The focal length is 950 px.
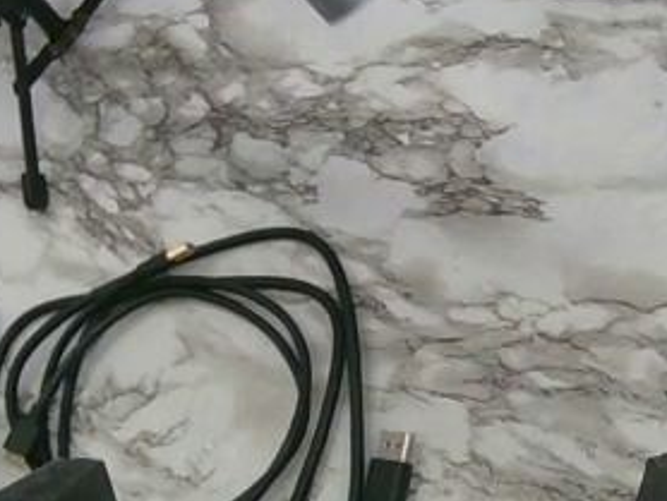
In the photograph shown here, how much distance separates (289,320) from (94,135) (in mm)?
188

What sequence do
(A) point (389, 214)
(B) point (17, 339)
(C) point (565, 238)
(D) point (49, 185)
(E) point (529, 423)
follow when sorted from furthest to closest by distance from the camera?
(D) point (49, 185) → (B) point (17, 339) → (A) point (389, 214) → (C) point (565, 238) → (E) point (529, 423)

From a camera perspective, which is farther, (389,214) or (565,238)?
(389,214)

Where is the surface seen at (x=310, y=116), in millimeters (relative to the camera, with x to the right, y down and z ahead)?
(-12, -73, 533)

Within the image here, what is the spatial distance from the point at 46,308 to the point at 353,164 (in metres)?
0.186

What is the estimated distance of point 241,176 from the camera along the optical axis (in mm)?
530

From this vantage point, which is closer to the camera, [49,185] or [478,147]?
[478,147]

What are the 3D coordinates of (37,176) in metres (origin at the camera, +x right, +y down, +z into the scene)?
(-0.167, -0.041, 0.558)

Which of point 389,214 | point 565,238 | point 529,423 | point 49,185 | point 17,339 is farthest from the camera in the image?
point 49,185

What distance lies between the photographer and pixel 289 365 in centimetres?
46.4

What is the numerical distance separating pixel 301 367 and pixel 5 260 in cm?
20.4

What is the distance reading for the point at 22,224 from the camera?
56.5 cm

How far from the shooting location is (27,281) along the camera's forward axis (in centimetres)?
54.6

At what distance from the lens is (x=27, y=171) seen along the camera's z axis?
55.6cm

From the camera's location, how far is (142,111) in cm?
57.4

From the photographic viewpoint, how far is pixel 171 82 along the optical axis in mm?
576

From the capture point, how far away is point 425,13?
0.540 m

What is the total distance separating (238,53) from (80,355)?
7.77 inches

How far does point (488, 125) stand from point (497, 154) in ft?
0.060

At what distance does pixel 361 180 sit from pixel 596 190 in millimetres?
123

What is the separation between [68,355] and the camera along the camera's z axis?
50.3cm

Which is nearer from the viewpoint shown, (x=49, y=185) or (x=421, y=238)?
(x=421, y=238)

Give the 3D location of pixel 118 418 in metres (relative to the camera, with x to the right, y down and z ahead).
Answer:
(-0.110, 0.087, 0.488)
